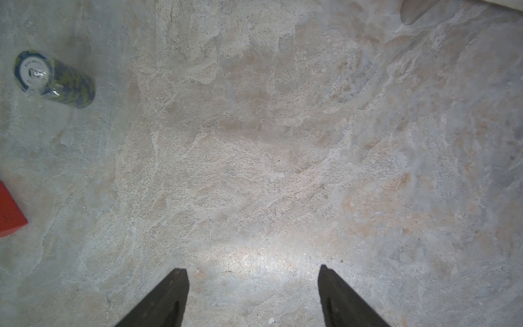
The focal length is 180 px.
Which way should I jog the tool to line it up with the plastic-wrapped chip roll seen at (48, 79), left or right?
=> left
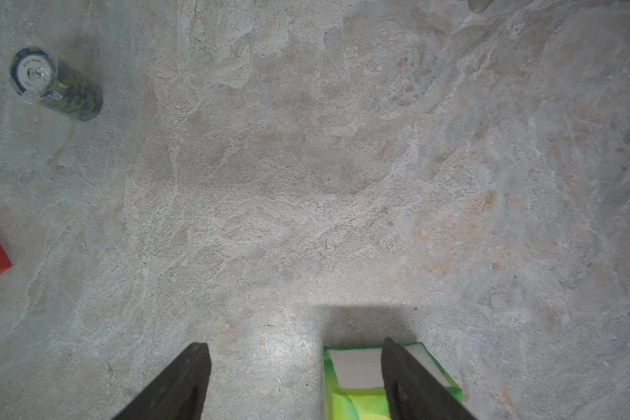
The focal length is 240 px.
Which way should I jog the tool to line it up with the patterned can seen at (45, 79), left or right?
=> left
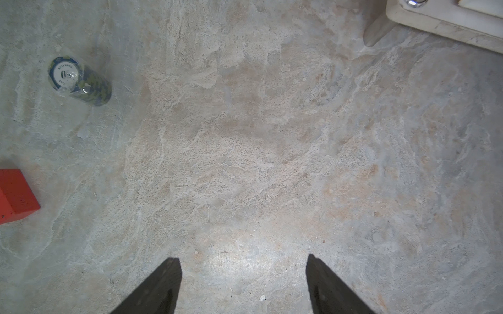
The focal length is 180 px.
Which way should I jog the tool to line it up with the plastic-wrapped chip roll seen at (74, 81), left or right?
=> left
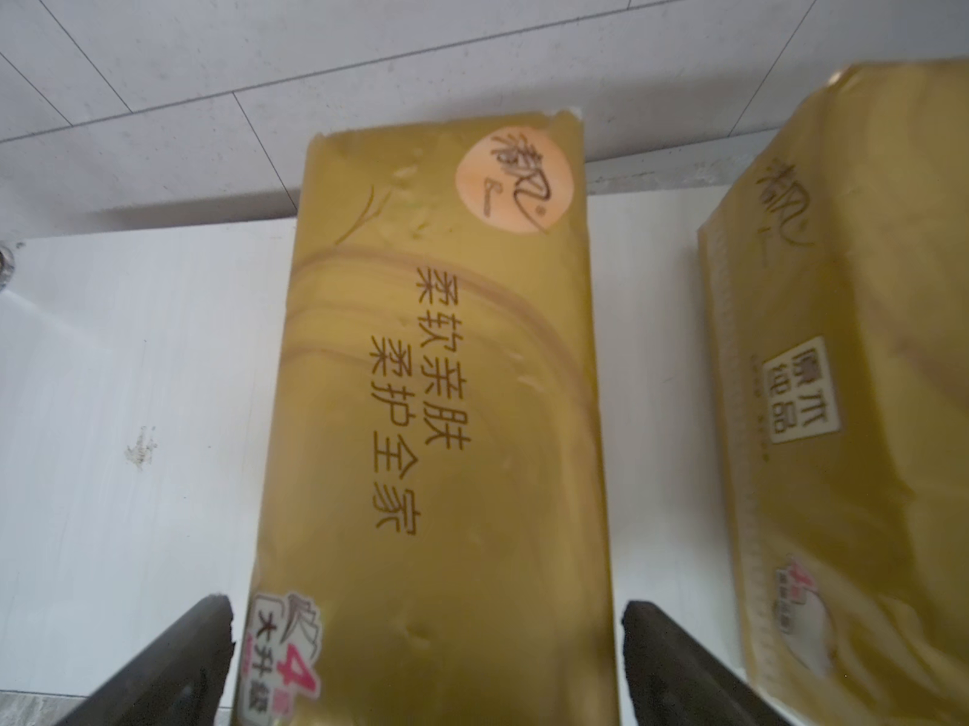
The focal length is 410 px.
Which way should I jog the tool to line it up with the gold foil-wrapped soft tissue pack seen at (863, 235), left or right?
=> right
